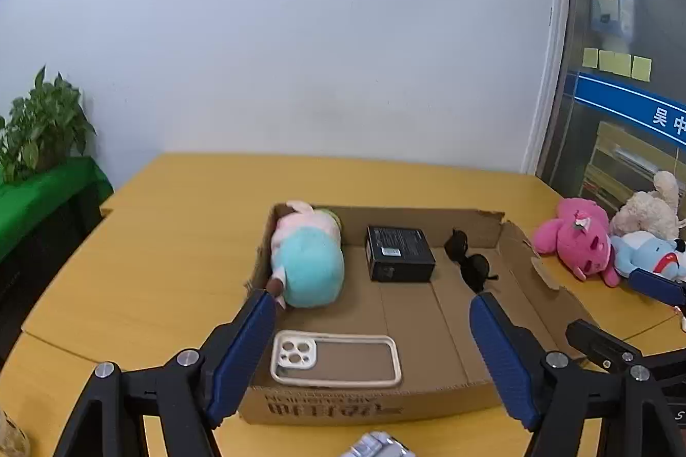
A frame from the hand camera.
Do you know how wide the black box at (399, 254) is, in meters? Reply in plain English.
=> The black box at (399, 254) measures 0.103m across.
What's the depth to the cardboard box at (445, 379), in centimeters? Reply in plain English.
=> The cardboard box at (445, 379) lies at roughly 32.3cm from the camera.
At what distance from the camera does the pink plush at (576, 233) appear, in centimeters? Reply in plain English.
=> From the lens, the pink plush at (576, 233) is about 52.5cm away.
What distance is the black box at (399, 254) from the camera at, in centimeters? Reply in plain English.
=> The distance between the lens and the black box at (399, 254) is 47.0cm.
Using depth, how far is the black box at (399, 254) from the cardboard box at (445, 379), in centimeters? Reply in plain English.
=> The real-world distance between the black box at (399, 254) and the cardboard box at (445, 379) is approximately 20.1cm.
